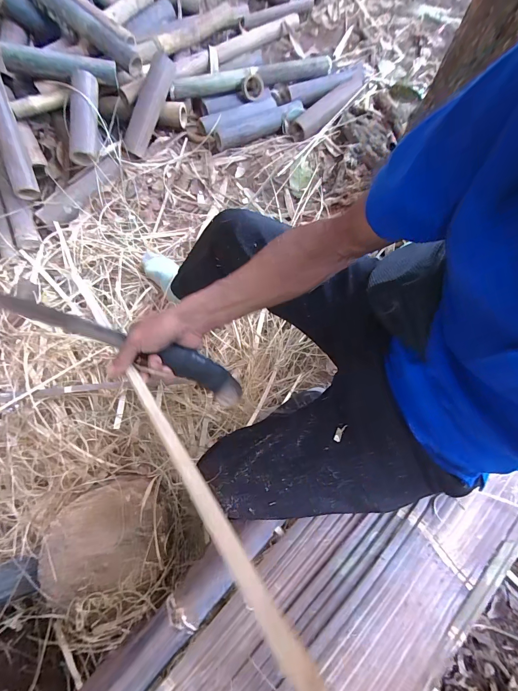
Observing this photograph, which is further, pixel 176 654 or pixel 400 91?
pixel 400 91

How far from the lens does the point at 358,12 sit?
60.43 inches

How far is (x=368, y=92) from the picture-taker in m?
1.296

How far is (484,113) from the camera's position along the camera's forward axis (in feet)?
0.742

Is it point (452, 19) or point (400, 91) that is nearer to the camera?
point (400, 91)

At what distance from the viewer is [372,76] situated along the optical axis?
1.349 metres

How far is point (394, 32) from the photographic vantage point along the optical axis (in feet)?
4.860

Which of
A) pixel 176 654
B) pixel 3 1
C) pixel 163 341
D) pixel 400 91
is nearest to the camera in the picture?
pixel 163 341

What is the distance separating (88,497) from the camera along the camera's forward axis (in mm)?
683

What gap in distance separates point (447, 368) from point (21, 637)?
3.555 feet

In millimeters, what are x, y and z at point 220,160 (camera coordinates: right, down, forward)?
(-142, -678, 1163)

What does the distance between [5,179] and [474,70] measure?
1.302m

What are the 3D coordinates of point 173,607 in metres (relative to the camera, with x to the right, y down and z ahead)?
(-0.134, 0.413, 0.500)

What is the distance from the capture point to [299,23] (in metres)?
1.505

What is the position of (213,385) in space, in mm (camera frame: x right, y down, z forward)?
(-62, 54, 432)

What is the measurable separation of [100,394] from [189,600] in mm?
526

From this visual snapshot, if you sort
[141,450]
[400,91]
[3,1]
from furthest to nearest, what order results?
1. [400,91]
2. [3,1]
3. [141,450]

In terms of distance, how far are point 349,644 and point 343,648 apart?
0.033ft

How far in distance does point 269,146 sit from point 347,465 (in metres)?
1.196

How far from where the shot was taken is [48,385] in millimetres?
819

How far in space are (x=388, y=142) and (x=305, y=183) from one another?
33.6 centimetres

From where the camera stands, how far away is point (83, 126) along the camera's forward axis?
1098mm

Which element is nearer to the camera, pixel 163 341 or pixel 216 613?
pixel 163 341
